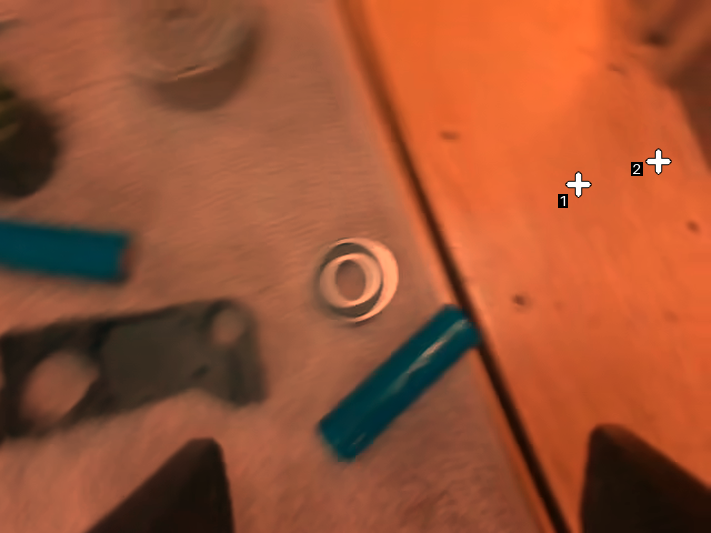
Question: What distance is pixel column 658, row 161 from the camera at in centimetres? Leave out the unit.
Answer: 24.8

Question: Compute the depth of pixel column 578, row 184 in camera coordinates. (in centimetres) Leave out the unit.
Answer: 24.8

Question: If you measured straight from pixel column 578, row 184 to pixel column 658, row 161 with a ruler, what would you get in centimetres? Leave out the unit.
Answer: 3.0

